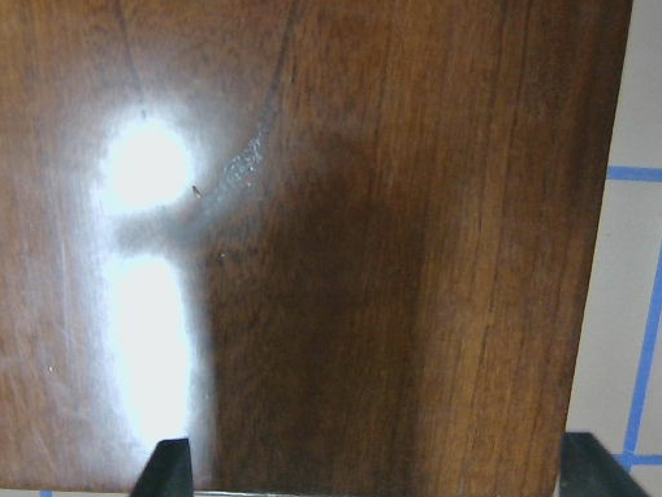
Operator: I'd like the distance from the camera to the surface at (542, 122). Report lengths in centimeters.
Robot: Approx. 20.8 cm
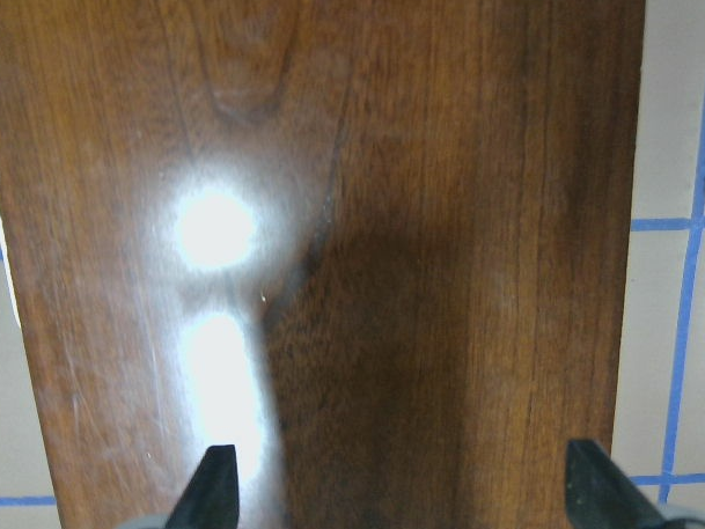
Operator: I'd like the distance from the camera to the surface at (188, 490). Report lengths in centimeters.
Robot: Approx. 12.2 cm
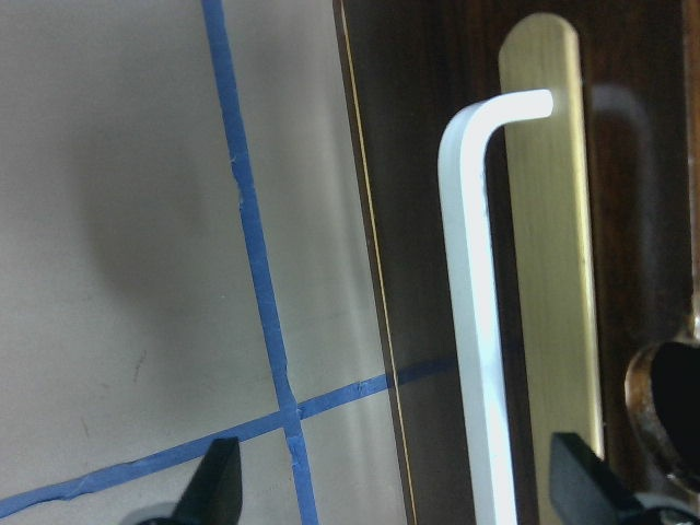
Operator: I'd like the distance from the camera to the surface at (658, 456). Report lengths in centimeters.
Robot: Approx. 14.1 cm
